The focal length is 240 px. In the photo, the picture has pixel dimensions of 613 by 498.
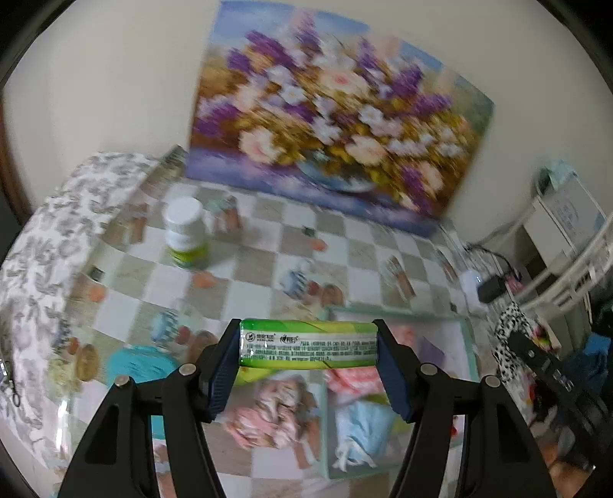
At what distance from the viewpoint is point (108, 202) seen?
0.34 meters

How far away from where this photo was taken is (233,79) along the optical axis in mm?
315

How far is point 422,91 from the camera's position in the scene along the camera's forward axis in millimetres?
319

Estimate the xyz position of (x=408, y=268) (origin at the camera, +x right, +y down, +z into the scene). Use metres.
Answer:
(0.209, 0.011, 0.447)

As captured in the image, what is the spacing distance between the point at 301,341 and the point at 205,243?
0.830 ft

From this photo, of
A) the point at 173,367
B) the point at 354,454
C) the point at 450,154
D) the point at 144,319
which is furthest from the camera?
the point at 450,154

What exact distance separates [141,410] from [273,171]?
1.482 feet

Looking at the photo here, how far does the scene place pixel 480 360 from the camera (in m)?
0.36

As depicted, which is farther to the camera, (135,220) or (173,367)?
(135,220)

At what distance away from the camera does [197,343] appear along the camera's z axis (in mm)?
267

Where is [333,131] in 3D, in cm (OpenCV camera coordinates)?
(5.2, -24.6, 38.9)

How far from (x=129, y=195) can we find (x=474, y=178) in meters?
0.81

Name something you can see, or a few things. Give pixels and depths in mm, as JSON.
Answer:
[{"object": "pink scrunchie", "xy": [276, 409], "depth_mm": 225}, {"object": "light blue cloth", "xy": [360, 425], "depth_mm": 230}, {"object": "flower painting", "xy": [333, 126], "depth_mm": 383}, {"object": "green tissue pack", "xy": [308, 344], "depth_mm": 98}, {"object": "mint-rimmed tray", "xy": [469, 345], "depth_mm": 344}]

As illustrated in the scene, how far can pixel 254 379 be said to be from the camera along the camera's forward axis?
243 mm

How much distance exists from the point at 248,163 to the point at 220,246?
183mm

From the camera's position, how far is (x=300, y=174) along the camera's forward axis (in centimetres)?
44.6

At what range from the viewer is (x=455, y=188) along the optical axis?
44.9 cm

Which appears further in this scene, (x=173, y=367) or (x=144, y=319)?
(x=144, y=319)
